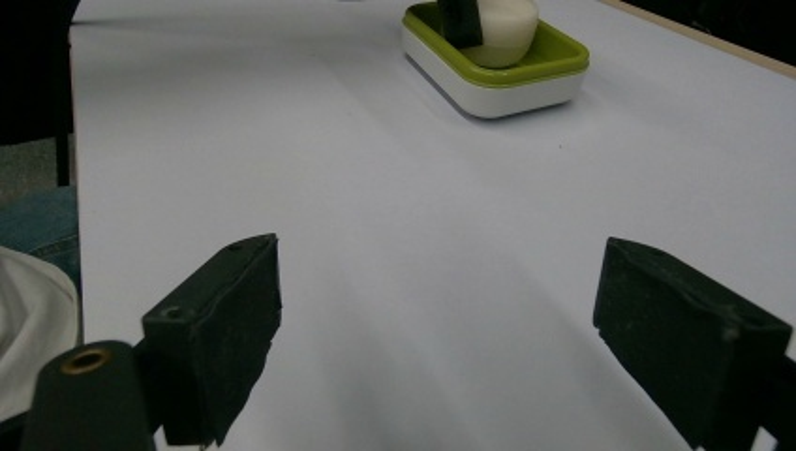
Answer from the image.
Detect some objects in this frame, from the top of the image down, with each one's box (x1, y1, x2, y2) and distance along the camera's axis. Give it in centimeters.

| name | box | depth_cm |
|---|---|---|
| green and white tray | [402, 2, 589, 118] | 25.3 |
| black object | [6, 235, 282, 451] | 8.1 |
| black object | [593, 239, 796, 451] | 8.3 |

